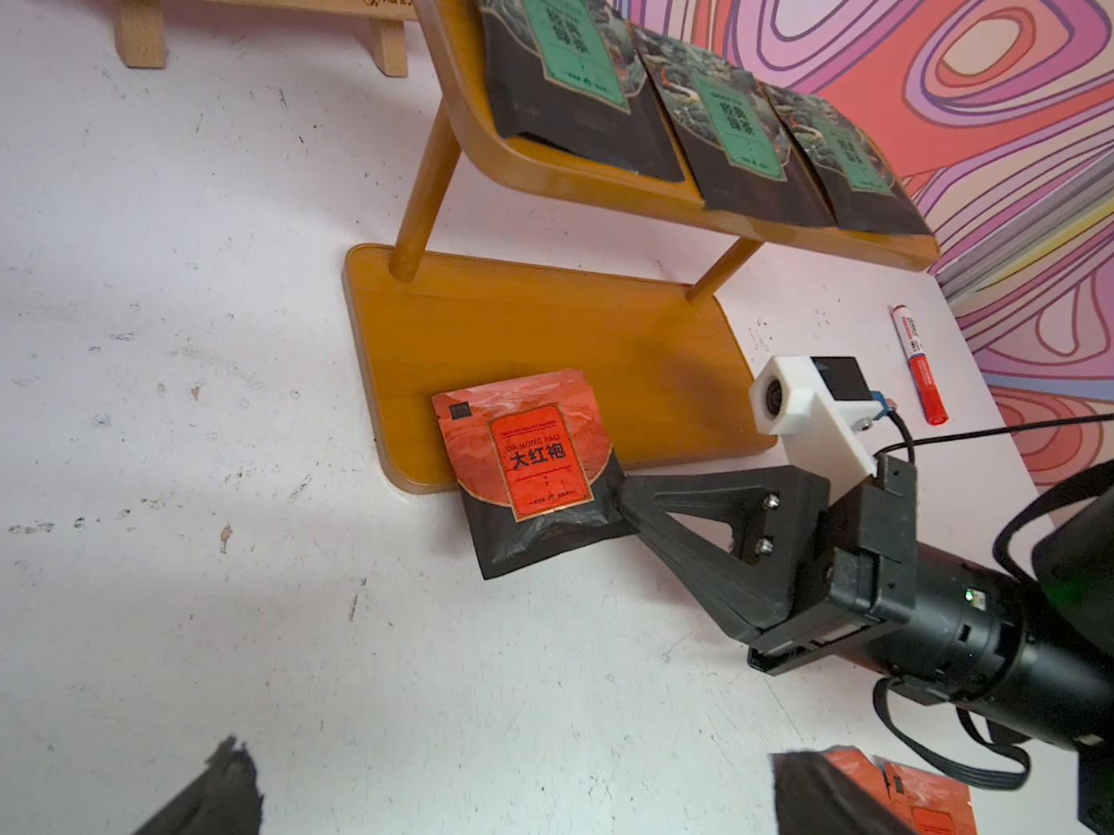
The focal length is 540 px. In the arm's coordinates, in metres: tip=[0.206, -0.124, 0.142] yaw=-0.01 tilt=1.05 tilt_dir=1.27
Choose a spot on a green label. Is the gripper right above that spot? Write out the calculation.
Green label: at (570, 42)
Spot straight below the gripper: (354, 794)
Error right in the picture: about 0.007 m
Error up in the picture: about 0.198 m
Picture right, in the arm's axes = (cos(yaw), sin(yaw)) = (cos(-0.01), sin(-0.01)) = (1.000, -0.010)
Picture up, in the arm's axes = (-sin(yaw), cos(yaw)) = (0.010, 1.000)
Move = error right * picture right + error up * picture up = 0.007 * (1.000, -0.010) + 0.198 * (0.010, 1.000) = (0.009, 0.198) m
Goal = tip + move = (0.206, -0.124) + (0.009, 0.198) = (0.215, 0.074) m
Distance to move = sqrt(0.009^2 + 0.198^2) = 0.198 m
Lined up (within 0.02 m)? 0.198 >= 0.02, so no
